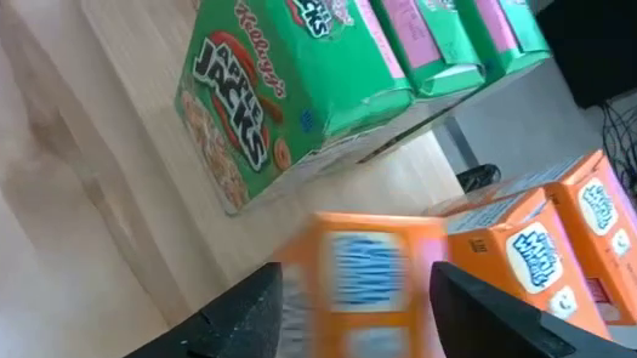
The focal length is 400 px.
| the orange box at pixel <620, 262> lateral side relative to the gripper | right |
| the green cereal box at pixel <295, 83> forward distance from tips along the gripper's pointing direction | 0.035 m |
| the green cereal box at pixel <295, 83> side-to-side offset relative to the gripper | left 0.021 m |
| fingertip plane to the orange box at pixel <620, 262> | 0.060 m |
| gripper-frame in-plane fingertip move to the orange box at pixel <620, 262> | right 0.118 m, down 0.023 m |
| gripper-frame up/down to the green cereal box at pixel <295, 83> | up 0.052 m |
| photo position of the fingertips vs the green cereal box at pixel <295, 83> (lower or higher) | lower |
